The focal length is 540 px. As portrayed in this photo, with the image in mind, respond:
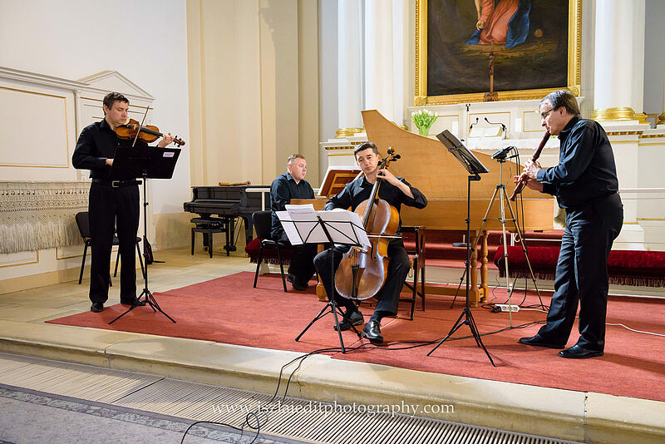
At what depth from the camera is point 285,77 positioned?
9164 mm

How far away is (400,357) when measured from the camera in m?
3.03

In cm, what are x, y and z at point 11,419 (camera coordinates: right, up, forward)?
(-152, -94, 258)

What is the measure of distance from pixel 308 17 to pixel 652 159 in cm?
556

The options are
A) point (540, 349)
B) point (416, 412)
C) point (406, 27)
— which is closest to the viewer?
point (416, 412)

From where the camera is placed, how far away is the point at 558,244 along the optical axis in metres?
5.32

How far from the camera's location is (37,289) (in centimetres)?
535

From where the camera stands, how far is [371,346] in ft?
10.7

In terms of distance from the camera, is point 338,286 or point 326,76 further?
point 326,76

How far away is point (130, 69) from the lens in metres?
7.39

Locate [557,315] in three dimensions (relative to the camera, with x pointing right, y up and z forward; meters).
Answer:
(1.31, -0.55, 3.18)

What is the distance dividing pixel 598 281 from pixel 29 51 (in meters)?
5.98

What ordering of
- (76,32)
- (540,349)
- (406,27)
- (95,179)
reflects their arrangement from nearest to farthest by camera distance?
(540,349) → (95,179) → (76,32) → (406,27)

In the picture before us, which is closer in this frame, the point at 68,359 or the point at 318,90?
the point at 68,359

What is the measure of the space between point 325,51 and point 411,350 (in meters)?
6.75

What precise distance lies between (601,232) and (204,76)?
7343mm

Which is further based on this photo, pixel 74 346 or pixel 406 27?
pixel 406 27

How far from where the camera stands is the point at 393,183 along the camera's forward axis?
3639mm

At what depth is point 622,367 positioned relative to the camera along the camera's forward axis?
2.85m

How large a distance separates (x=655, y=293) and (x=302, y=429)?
3.79 meters

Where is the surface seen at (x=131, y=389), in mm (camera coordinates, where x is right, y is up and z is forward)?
(-1082, -903, 2928)

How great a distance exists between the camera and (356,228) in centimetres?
309

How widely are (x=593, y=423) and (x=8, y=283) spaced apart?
16.9 ft
